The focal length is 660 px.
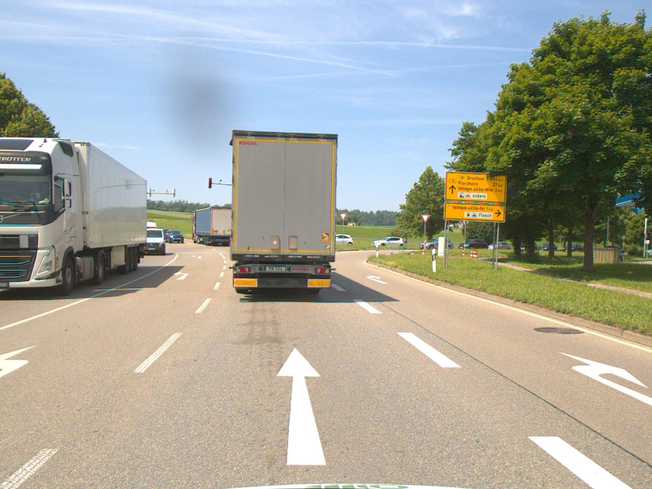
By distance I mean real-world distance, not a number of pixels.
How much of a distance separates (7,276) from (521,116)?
2221 centimetres

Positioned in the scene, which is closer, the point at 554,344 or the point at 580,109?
the point at 554,344

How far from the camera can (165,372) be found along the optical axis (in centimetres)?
747

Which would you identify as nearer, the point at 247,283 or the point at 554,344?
the point at 554,344

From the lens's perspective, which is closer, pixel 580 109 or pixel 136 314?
pixel 136 314

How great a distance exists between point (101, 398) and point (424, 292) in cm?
1428

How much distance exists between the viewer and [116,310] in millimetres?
13567

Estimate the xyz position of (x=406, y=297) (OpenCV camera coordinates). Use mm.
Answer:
(2219, 1385, 18148)

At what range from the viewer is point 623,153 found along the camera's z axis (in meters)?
25.8

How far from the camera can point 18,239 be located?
16.1 metres

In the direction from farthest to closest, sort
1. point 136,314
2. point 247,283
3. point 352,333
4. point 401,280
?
point 401,280 > point 247,283 > point 136,314 > point 352,333

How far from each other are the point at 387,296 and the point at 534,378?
10.5m

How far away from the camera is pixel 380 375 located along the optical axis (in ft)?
24.7

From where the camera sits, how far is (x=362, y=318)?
42.7ft

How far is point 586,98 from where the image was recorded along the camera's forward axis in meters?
28.4

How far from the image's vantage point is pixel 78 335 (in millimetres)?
10270

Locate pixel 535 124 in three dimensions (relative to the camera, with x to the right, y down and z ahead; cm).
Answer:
(907, -495, 2851)

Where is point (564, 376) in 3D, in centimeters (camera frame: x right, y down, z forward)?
(275, 145, 762)

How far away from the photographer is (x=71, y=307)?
46.3 feet

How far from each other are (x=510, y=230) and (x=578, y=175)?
22.4m

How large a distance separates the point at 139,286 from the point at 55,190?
13.2 feet

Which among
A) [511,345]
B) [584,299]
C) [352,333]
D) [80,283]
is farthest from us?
[80,283]

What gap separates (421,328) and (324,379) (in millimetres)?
4814
